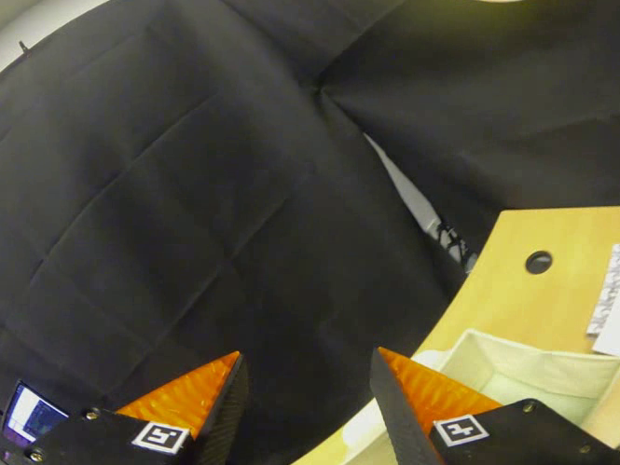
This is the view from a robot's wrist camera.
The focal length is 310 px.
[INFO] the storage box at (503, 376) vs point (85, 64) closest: The storage box at (503, 376).
